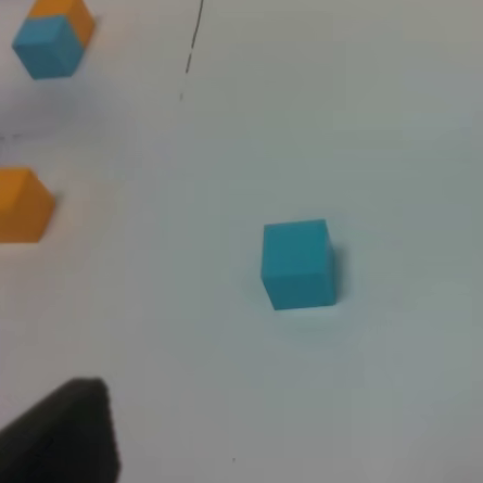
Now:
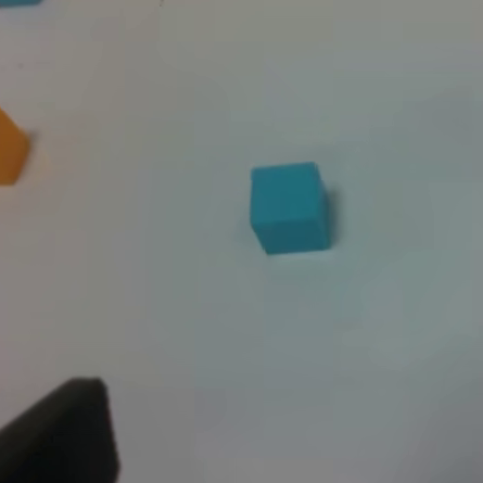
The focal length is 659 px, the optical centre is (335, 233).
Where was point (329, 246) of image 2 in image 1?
[336, 301]
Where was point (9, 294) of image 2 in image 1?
[27, 345]
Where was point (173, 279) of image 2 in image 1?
[184, 332]
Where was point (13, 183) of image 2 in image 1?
[37, 241]
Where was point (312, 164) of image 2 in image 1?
[321, 221]
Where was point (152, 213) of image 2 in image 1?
[167, 269]
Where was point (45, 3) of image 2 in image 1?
[76, 76]
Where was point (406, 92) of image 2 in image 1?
[411, 159]
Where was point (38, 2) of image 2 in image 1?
[70, 75]
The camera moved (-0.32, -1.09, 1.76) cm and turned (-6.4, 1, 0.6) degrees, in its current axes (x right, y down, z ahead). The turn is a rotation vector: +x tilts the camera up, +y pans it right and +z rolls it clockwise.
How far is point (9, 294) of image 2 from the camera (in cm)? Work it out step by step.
In image 1: (27, 345)
Lens distortion: small
Corrected for the turn = (27, 345) rotated by (6.4, -1, -0.6) degrees = (18, 274)
Disparity in y = 274 - 294 = -20 px
Pixels from centre = 274 - 233 = 41 px
Depth = (focal length · move down - pixels from centre · move ahead) / disparity = (659 · (-1.09) - 41 · 1.76) / (-20) = (-718.31 - 72.16) / (-20) = -790.47 / (-20) = 39.5 cm
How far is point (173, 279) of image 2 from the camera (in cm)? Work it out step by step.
In image 1: (184, 332)
Lens distortion: small
Corrected for the turn = (184, 332) rotated by (6.4, -1, -0.6) degrees = (174, 260)
Disparity in y = 260 - 279 = -19 px
Pixels from centre = 260 - 233 = 27 px
Depth = (focal length · move down - pixels from centre · move ahead) / disparity = (659 · (-1.09) - 27 · 1.76) / (-19) = (-718.31 - 47.52) / (-19) = -765.83 / (-19) = 40.3 cm
